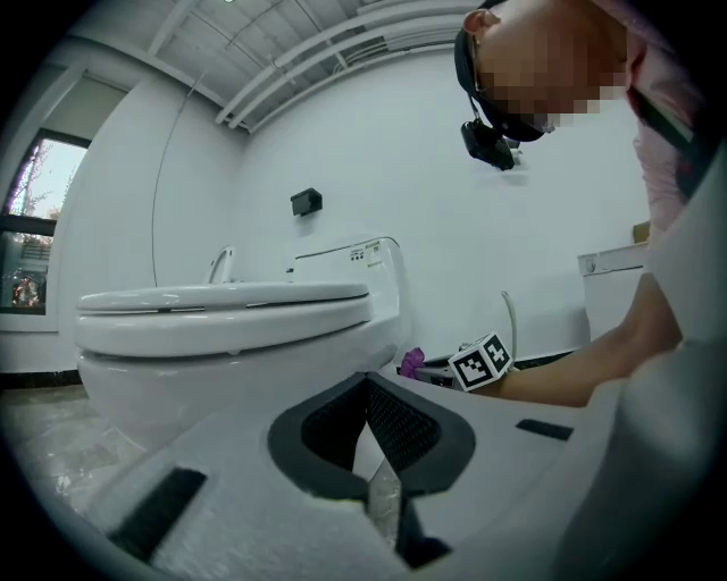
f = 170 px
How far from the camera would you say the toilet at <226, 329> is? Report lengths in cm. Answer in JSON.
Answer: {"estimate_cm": 9.4}
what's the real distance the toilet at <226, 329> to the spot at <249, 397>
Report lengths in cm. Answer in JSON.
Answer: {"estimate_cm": 5.8}
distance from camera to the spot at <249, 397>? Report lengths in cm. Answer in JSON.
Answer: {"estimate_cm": 10.4}
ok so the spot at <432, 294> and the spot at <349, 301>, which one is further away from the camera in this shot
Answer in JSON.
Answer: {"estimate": "spot at <432, 294>"}
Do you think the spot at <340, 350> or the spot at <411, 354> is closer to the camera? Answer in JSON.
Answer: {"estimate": "spot at <340, 350>"}
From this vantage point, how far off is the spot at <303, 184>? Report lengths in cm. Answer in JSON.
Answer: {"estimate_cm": 105.4}
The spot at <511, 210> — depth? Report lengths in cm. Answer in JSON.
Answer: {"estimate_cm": 59.3}
